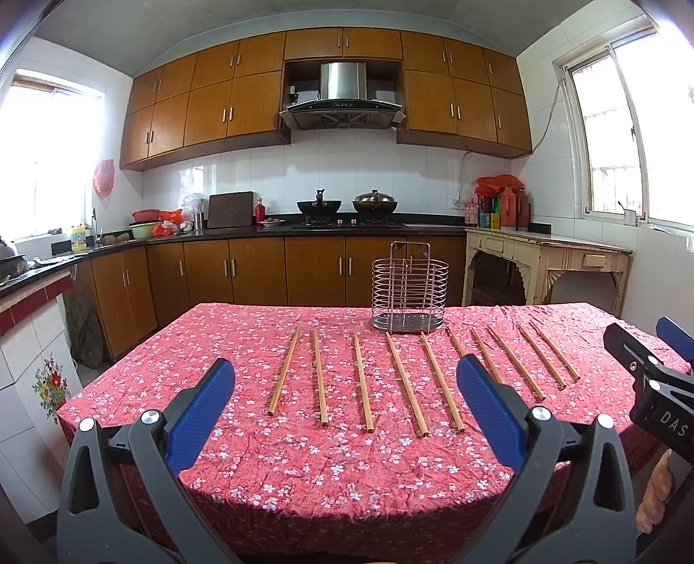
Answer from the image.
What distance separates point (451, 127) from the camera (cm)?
162.2 cm.

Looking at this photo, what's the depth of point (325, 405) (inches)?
11.8 in.

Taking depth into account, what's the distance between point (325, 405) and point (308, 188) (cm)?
203.1 cm.

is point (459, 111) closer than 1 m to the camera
No.

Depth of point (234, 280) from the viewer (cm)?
168.2 cm.

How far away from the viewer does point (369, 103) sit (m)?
1.522 m.

